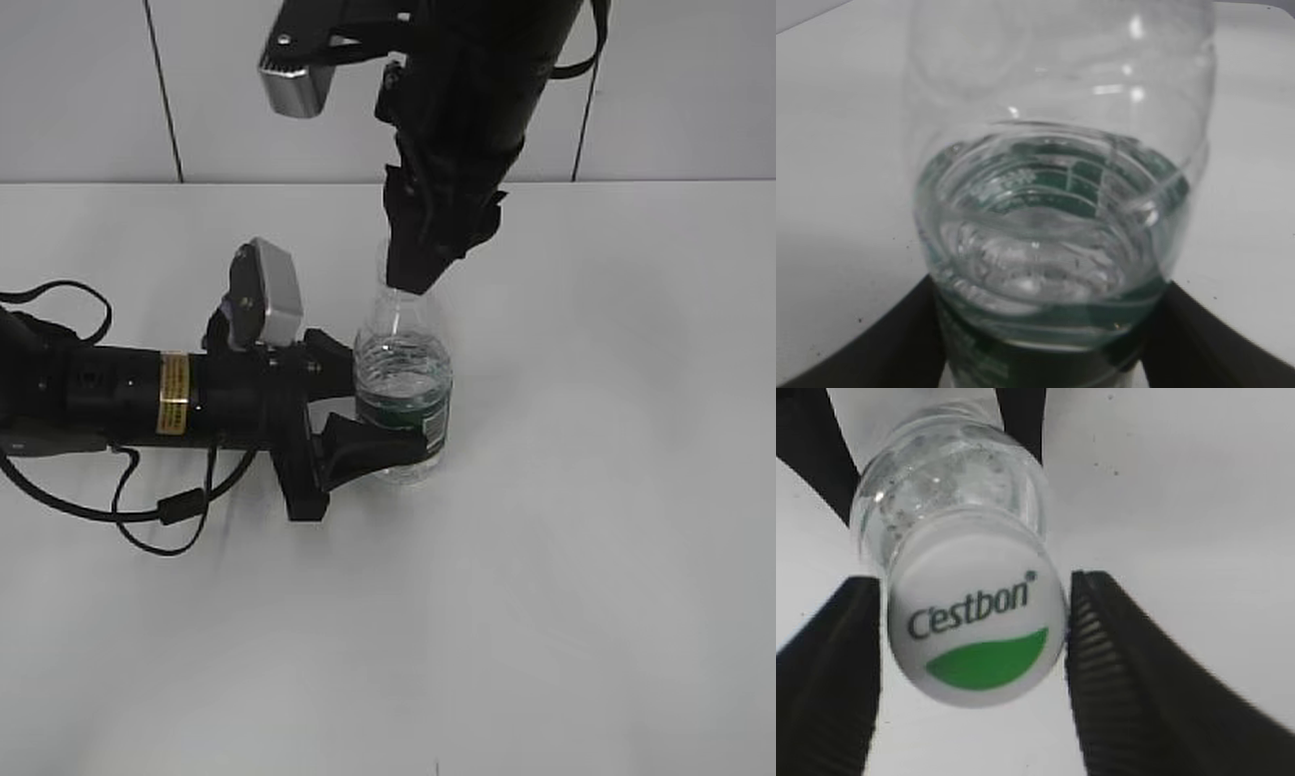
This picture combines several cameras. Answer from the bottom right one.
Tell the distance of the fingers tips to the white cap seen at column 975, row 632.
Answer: About 5 millimetres from the white cap seen at column 975, row 632.
